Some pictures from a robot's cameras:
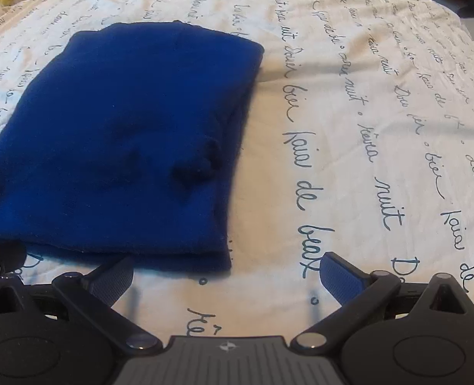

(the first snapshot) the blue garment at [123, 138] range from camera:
18.7cm
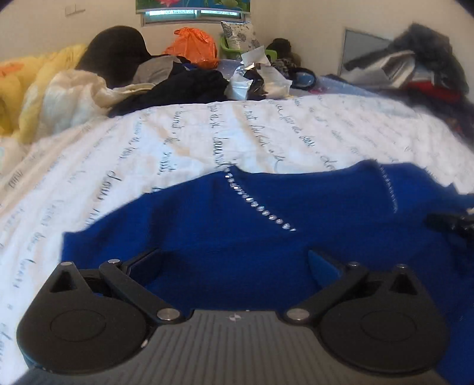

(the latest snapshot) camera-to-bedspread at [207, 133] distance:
31.4cm
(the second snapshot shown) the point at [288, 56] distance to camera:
212.8cm
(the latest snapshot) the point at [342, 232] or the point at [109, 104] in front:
the point at [342, 232]
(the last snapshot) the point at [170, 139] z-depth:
30.4cm
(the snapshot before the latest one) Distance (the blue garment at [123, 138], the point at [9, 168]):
10.3cm
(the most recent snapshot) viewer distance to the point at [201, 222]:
17.1cm
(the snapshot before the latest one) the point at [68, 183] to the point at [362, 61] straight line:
33.9cm
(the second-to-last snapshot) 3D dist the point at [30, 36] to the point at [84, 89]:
31.7cm
